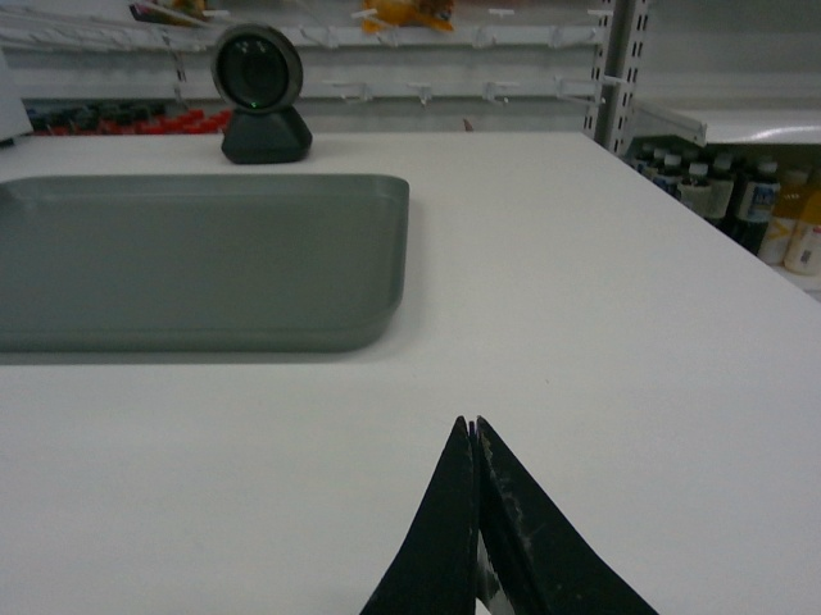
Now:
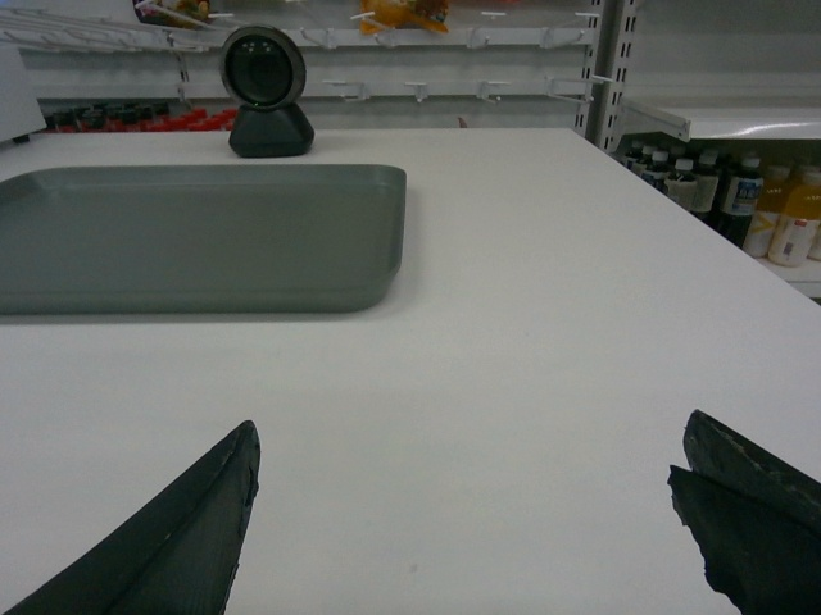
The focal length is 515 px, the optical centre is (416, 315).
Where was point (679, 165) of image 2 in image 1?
[693, 170]
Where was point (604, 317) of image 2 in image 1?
[635, 358]
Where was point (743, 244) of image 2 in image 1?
[758, 251]
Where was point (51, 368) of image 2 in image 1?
out of view
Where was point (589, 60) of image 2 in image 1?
[599, 60]
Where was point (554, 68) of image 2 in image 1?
[563, 68]
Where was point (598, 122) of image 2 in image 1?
[607, 123]
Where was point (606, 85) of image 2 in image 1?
[617, 86]
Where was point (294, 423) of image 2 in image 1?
[275, 503]
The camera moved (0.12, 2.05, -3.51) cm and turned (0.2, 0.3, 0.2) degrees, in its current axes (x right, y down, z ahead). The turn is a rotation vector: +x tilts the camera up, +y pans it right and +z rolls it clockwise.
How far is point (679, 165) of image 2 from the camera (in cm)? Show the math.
Same point in image 1: (693, 170)
Lens distortion: small
Corrected for the turn = (693, 170) rotated by (-0.2, -0.3, -0.2) degrees = (689, 171)
Disparity in x = 689 − 679 = 10 px
Pixels from centre = 689 − 416 = 273 px
Depth = (focal length × move right − pixels from centre × move ahead) / disparity = (515 × 0.12 − 273 × (-3.51)) / 10 = (61.8 − (-958.23)) / 10 = 1020.03 / 10 = 102.0 cm
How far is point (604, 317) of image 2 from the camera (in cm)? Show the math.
Same point in image 1: (635, 358)
Lens distortion: small
Corrected for the turn = (635, 358) rotated by (-0.2, -0.3, -0.2) degrees = (632, 359)
Disparity in y = 359 − 317 = 42 px
Pixels from centre = 359 − 315 = 44 px
Depth = (focal length × move down − pixels from centre × move ahead) / disparity = (515 × 2.05 − 44 × (-3.51)) / 42 = (1055.75 − (-154.44)) / 42 = 1210.19 / 42 = 28.8 cm
